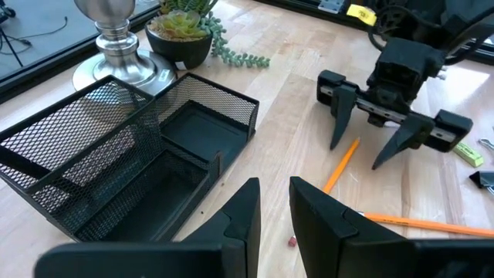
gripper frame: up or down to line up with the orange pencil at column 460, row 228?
The gripper should go down.
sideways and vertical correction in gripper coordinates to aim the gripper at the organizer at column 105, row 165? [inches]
It's 4.8 inches to the left and 1.1 inches down.
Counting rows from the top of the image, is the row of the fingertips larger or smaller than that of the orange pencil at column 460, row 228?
The row number is smaller for the fingertips.
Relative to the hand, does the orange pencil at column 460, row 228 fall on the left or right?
For the orange pencil at column 460, row 228, it's right.
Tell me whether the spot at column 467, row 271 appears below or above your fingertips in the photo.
The spot at column 467, row 271 appears below the fingertips in the photo.
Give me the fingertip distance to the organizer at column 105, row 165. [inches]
Close to 5.8 inches.
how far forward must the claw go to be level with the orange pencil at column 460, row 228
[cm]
11.7 centimeters in the pointing direction.
